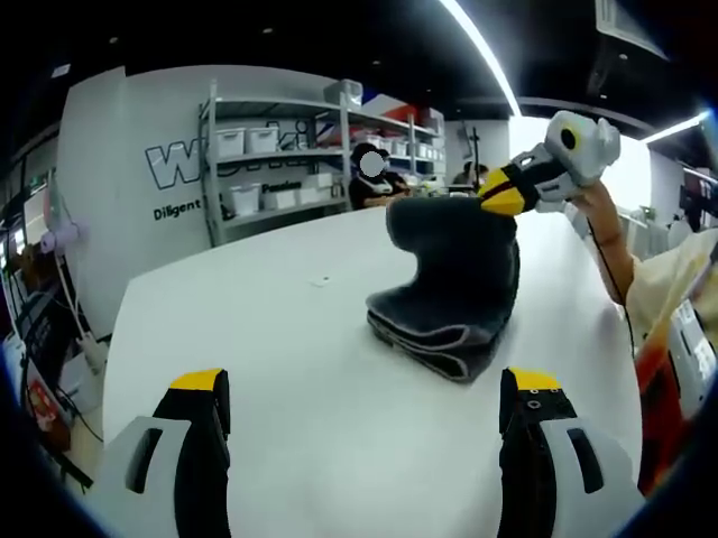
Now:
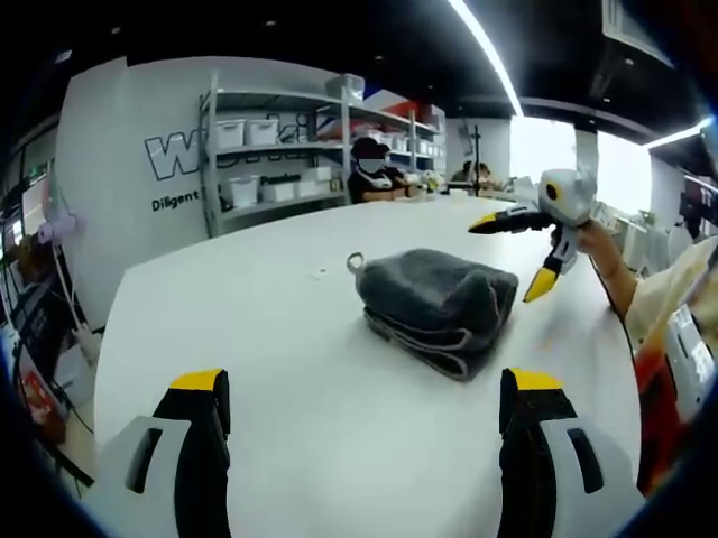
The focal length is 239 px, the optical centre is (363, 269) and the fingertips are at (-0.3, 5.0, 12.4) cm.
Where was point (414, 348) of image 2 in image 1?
[416, 351]
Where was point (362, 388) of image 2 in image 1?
[366, 391]
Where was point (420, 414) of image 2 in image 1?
[422, 416]
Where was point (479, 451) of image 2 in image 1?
[479, 452]
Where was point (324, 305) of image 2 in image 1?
[328, 311]
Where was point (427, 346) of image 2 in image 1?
[429, 348]
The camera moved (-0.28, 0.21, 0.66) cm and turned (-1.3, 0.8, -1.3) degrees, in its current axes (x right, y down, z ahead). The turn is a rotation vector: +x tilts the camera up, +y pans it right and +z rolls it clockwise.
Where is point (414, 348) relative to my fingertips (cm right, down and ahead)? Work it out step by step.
Same point in image 1: (416, 351)
Lens distortion: small
With the camera's turn undone = (416, 351) rotated by (1.3, -0.8, 1.3) degrees = (410, 346)
Shift in x = 410 - 414 = -4 px, too small to triangulate
Estimated depth ≈ 24.6 cm
Right of the camera ≈ 5.6 cm
Down from the camera ≈ 8.6 cm
Offset = (right, down, depth) - fingertips = (5.6, 8.6, 24.6) - (-0.3, 5.0, 12.4) = (5.9, 3.6, 12.2) cm
Is that point where the fingertips would close? no
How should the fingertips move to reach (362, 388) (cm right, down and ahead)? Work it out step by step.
Same point in image 1: (366, 391)
Lens distortion: small
With the camera's turn undone = (366, 391) rotated by (1.3, -0.8, 1.3) degrees = (360, 384)
Shift in y = 384 - 388 = -4 px, too small to triangulate
Estimated depth ≈ 21.2 cm
Right of the camera ≈ -0.1 cm
Down from the camera ≈ 11.6 cm
Offset = (right, down, depth) - fingertips = (-0.1, 11.6, 21.2) - (-0.3, 5.0, 12.4) = (0.2, 6.6, 8.8) cm
Is that point where the fingertips would close? no
